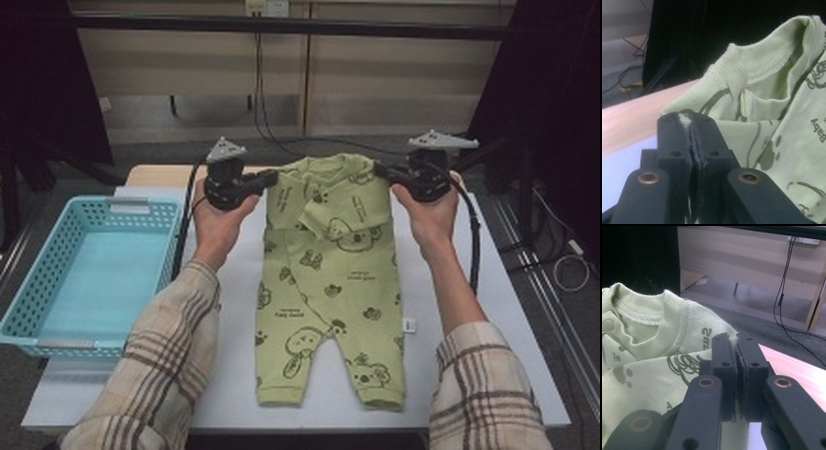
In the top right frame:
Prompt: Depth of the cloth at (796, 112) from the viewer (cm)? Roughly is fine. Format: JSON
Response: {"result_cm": 20}

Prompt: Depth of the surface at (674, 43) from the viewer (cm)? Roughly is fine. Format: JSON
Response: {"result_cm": 135}

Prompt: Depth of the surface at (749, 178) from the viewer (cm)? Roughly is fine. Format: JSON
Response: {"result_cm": 8}

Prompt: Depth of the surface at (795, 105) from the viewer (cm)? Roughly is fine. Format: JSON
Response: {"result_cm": 20}

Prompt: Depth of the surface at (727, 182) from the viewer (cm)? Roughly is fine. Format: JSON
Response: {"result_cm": 7}

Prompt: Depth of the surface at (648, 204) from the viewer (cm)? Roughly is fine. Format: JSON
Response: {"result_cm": 6}

